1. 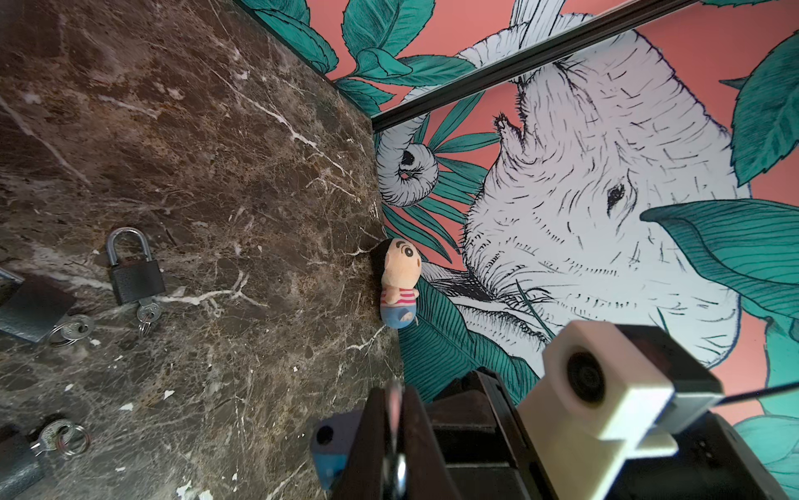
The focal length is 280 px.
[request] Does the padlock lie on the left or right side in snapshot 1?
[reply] left
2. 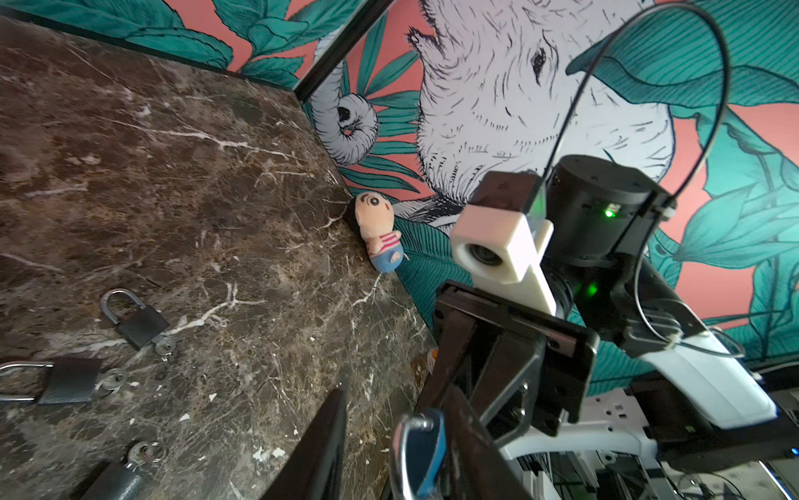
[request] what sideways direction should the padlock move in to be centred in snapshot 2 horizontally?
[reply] right
